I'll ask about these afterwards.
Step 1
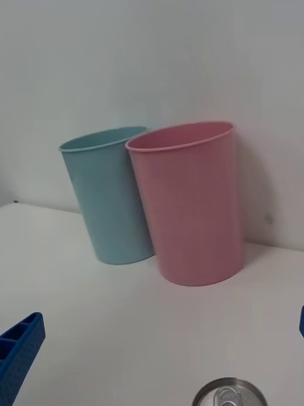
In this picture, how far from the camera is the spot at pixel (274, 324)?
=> 419 millimeters.
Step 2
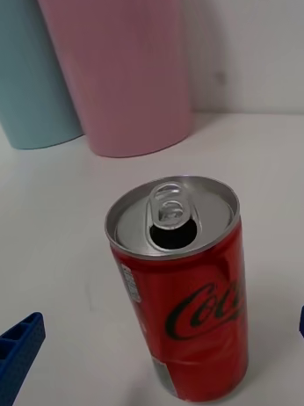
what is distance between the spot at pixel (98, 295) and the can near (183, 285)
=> 140 millimeters.
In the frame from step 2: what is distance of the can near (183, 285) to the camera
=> 119 millimeters.
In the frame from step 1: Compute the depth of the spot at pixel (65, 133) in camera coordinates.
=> 843 millimeters.
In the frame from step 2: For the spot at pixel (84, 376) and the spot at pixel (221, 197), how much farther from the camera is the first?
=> 55 millimeters.
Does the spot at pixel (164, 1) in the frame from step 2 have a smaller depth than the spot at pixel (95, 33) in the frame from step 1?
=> Yes.
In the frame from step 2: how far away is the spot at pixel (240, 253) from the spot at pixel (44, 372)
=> 144 millimeters.
